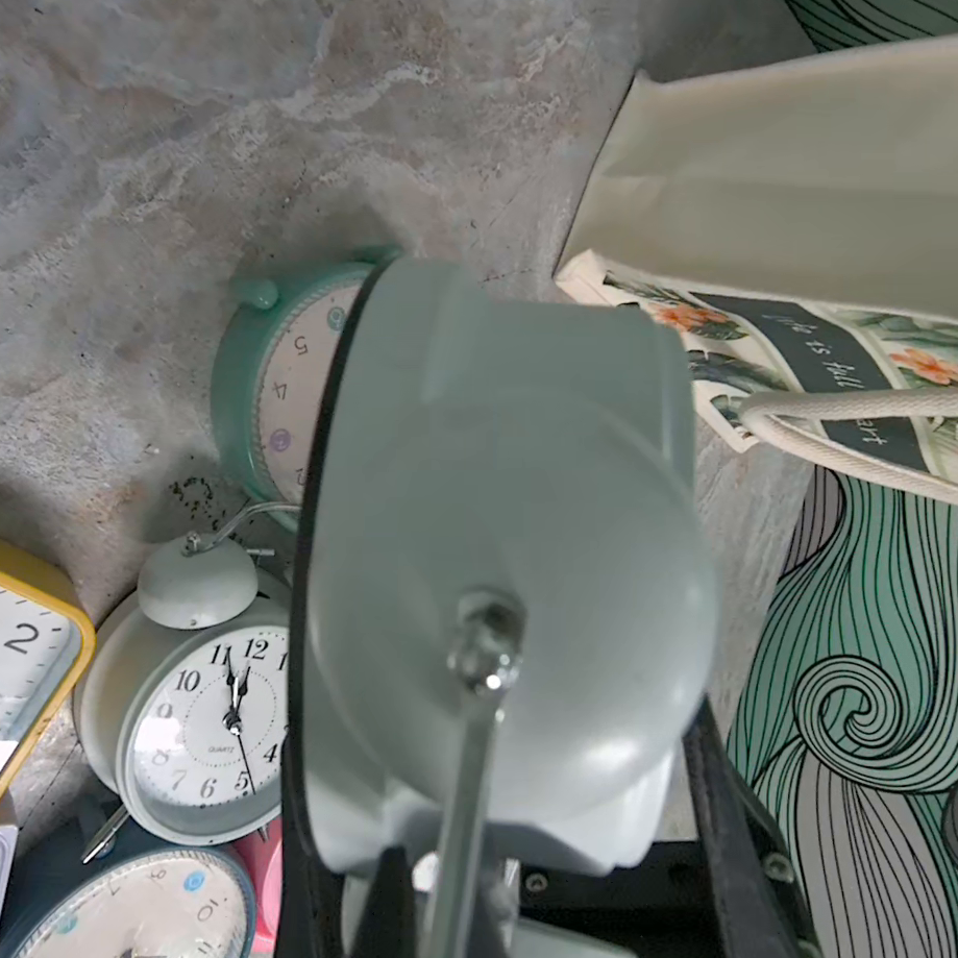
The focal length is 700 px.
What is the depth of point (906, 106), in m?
0.323
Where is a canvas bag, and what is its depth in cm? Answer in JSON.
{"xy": [913, 229], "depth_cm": 30.5}
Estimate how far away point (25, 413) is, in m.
0.281
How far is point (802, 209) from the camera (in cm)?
34.3
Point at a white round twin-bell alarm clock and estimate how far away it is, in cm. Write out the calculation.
Location: (183, 707)
Edge pixels: (180, 540), (180, 842)
Size in pixels = 842 - 540 = 302 px
True size: about 12.7 cm
Distance from the camera = focal length * true size / size in pixels = 700 * 12.7 / 302 = 29.4 cm
